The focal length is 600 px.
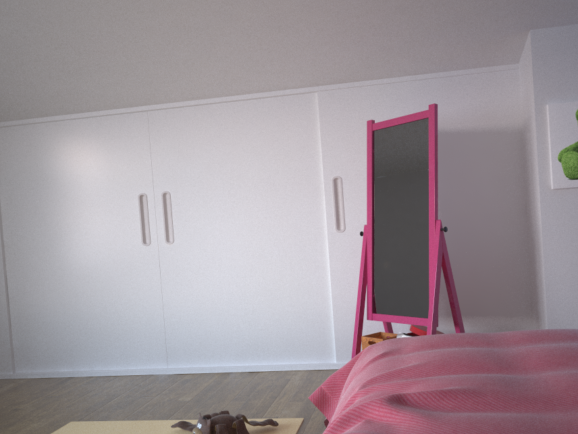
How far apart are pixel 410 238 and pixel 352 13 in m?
1.17

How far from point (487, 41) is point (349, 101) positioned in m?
0.86

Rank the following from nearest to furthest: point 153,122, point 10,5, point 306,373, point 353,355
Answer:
point 10,5
point 353,355
point 306,373
point 153,122

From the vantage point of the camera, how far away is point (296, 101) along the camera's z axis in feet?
12.4

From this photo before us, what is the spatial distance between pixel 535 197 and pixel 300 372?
1727mm

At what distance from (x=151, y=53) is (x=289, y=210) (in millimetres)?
1223

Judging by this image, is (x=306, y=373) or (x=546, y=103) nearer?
(x=546, y=103)

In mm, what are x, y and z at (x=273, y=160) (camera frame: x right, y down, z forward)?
(-95, -355, 3810)

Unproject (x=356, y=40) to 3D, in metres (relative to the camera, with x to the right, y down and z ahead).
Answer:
(0.36, -0.93, 3.21)

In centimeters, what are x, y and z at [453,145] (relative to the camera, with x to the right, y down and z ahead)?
(98, -43, 357)

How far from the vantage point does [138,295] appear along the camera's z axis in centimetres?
399

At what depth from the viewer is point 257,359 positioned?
12.5ft

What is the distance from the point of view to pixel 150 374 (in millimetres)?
3935

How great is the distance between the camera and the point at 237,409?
302cm

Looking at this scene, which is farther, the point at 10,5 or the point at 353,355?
the point at 353,355

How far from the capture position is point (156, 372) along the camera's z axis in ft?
12.9

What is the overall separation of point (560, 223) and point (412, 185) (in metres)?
0.79

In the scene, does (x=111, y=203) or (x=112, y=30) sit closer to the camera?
(x=112, y=30)

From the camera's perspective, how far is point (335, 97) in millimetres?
3717

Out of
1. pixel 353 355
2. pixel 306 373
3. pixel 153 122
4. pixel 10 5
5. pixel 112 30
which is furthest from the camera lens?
pixel 153 122

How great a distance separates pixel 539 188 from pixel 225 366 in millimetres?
2188

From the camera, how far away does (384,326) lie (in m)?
3.49

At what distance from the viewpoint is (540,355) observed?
1748 mm
